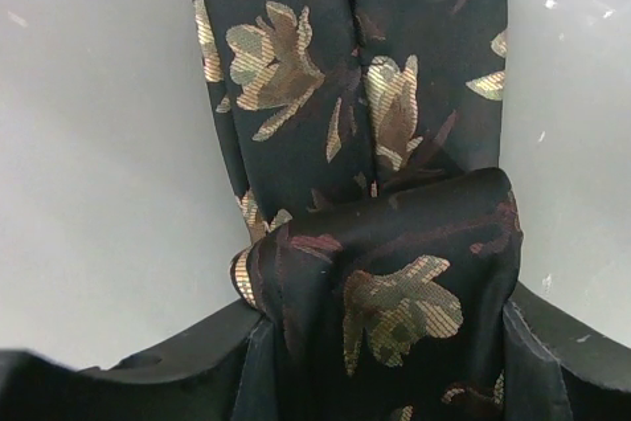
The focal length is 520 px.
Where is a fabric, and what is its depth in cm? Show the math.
Position in the image: (349, 3)
Opposite edges: (233, 190), (505, 180)
Span in pixels = √((505 - 233)² + (190 - 180)²) = 272 px
True span ≈ 5.9 cm
Distance from the camera = focal length × true span / span in pixels = 520 × 5.9 / 272 = 11.3 cm
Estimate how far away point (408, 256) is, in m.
0.099
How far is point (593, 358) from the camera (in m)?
0.074
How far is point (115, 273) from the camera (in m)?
0.150
